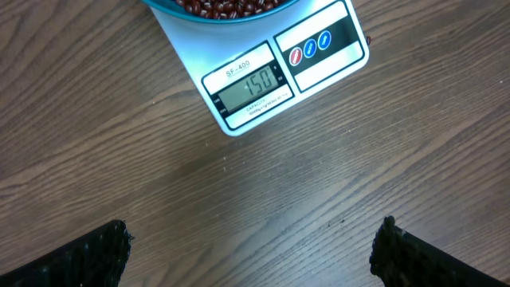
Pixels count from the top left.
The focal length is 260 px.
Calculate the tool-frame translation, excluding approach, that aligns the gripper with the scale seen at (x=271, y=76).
1.4 cm to the right, 2.5 cm up.
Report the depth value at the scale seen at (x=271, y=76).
23.4 cm.
